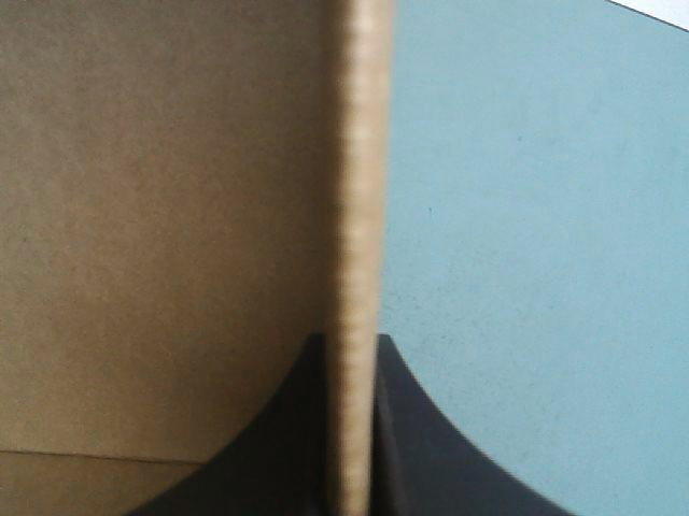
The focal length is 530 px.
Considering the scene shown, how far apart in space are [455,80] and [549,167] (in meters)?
0.093

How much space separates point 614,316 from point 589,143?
0.413ft

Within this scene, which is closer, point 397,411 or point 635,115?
point 397,411

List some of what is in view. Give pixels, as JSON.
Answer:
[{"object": "box", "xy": [162, 215]}]

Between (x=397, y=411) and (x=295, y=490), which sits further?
(x=397, y=411)

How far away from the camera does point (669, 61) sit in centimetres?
41.2

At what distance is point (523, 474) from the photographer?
1.126 ft

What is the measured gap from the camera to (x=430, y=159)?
0.381 m

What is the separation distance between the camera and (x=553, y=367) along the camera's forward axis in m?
0.359

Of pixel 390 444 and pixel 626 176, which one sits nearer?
pixel 390 444

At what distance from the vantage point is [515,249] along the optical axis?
0.373 meters

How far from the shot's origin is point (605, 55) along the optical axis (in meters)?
0.408

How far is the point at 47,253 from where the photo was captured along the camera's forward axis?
0.145 m

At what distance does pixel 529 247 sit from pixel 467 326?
2.82 inches

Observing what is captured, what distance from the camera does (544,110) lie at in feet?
1.299

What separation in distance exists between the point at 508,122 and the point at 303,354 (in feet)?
1.083

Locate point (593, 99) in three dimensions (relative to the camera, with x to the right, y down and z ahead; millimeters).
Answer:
(187, -100, 401)

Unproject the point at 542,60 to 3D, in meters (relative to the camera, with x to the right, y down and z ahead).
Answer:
(0.149, -0.130, 0.404)
